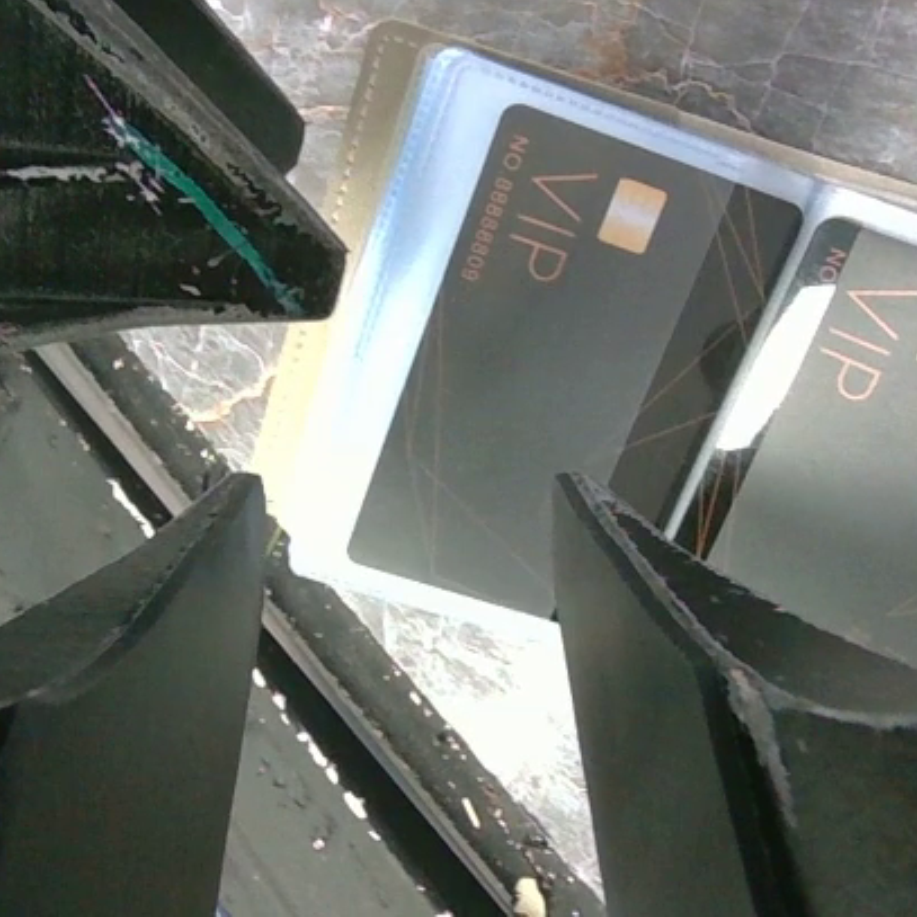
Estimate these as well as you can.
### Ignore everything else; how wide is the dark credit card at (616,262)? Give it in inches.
2.0 inches

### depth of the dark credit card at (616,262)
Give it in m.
0.162 meters

